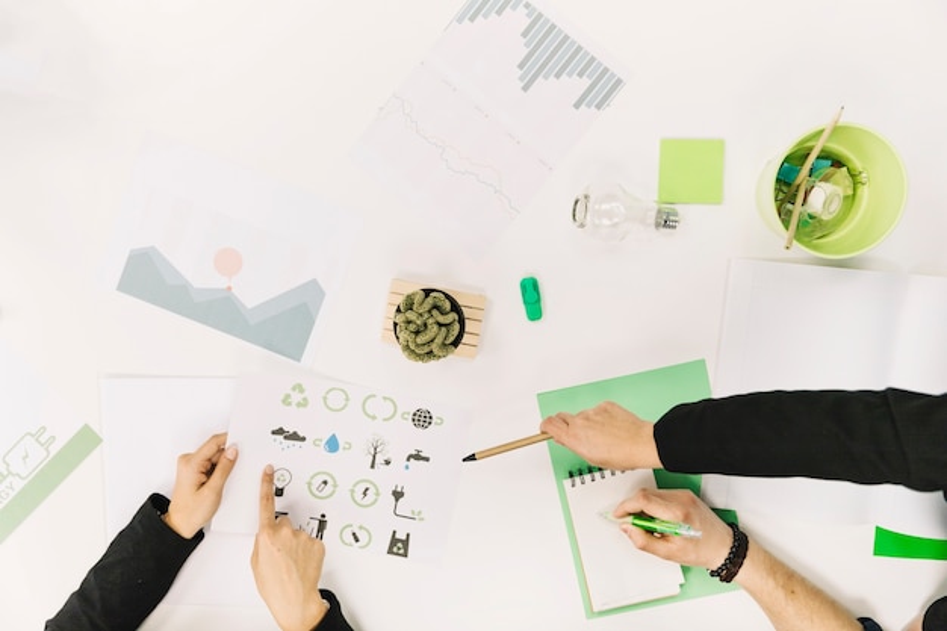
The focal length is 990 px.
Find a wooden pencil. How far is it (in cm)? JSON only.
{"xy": [805, 174], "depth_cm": 105.2}
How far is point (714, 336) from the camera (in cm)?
113.7
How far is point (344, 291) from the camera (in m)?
1.15
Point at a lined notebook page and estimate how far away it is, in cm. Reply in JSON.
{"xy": [611, 545], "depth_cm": 113.6}
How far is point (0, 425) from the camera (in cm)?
116.4
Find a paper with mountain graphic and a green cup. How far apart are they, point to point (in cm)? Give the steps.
Paper with mountain graphic: at (230, 248), depth ≈ 115.1 cm
Green cup: at (864, 198), depth ≈ 108.0 cm
Gap across the image ≈ 70.9 cm
Depth gap = 115.1 - 108.0 = 7.1 cm
Distance = √(gap across the image² + depth gap²) = √(70.9² + 7.1²) = 71.3 cm
